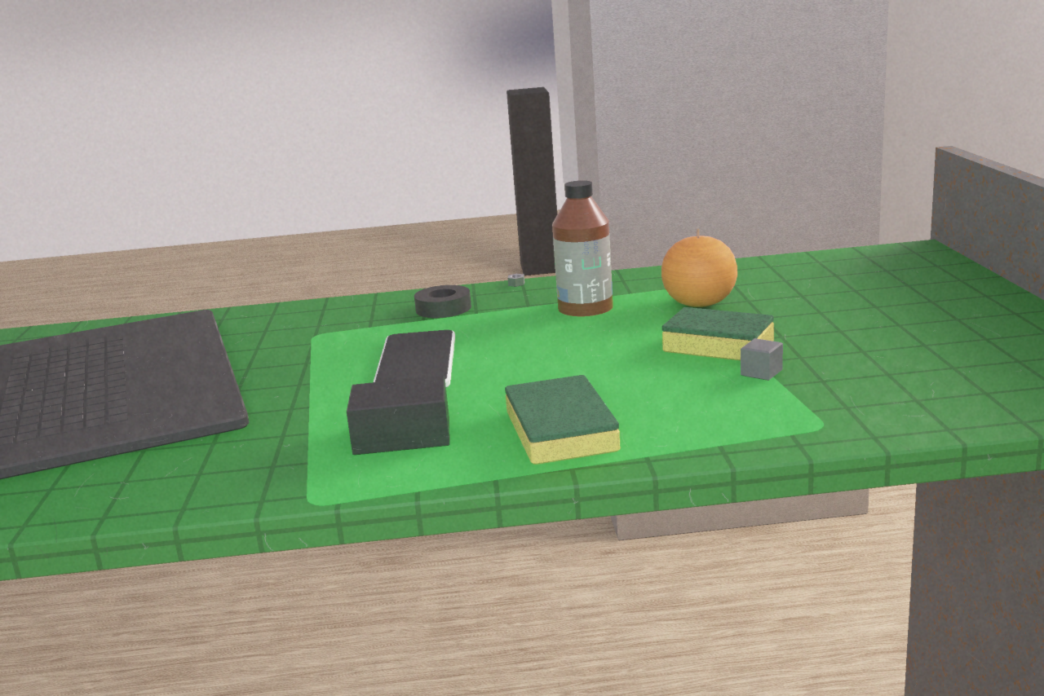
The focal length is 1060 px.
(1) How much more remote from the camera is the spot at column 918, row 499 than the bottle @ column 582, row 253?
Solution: 33.2 cm
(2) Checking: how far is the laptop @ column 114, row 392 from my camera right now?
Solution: 101.7 cm
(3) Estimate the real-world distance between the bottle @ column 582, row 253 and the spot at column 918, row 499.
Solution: 66.2 cm
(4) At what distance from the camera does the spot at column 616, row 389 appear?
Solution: 96.2 cm
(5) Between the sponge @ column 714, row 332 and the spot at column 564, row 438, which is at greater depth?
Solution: the sponge @ column 714, row 332
